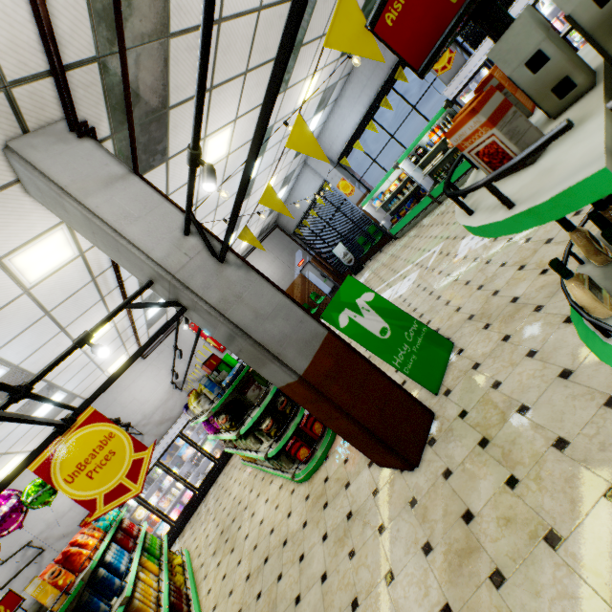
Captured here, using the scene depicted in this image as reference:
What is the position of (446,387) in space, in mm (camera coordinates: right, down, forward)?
(1674, 977, 3656)

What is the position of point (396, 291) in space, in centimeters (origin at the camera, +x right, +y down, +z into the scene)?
(233, -38, 789)

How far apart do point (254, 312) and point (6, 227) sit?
292 centimetres

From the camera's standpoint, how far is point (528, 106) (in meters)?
1.08

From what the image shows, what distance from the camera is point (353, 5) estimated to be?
3.96ft

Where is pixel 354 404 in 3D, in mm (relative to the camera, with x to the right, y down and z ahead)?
(496, 1017, 3145)

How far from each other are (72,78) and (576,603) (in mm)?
5315

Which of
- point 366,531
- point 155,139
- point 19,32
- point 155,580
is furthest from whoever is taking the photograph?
point 155,580

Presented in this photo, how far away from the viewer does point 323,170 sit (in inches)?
496

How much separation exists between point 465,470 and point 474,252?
4076 mm

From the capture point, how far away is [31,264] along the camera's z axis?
4.00 meters

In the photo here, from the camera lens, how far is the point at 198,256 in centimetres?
308

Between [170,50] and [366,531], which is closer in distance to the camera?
[366,531]

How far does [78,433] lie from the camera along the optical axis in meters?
2.52

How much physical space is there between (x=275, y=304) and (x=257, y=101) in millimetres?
5006

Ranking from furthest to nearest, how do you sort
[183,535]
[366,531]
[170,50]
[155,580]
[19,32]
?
[183,535], [155,580], [170,50], [366,531], [19,32]

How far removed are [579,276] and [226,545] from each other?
7.27 meters

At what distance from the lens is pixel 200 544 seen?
23.8 ft

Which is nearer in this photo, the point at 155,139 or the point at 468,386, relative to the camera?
the point at 468,386

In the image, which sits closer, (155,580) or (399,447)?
(399,447)

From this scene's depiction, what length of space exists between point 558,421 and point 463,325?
2.05 meters

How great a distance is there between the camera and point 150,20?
3119 millimetres

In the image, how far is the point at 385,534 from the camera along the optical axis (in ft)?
9.63
